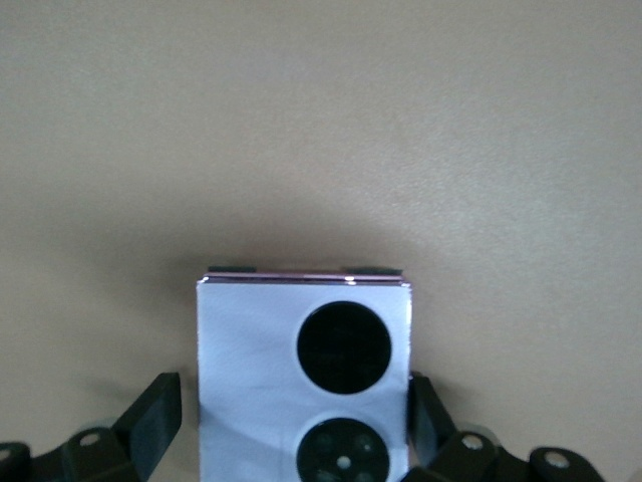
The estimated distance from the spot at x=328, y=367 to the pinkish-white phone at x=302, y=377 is one centimetre.
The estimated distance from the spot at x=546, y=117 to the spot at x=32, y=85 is twenty centimetres.
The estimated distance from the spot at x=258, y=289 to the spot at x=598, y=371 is thirteen centimetres.
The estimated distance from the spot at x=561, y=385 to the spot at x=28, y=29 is twenty-five centimetres.
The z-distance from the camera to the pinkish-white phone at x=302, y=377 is thirteen centimetres.
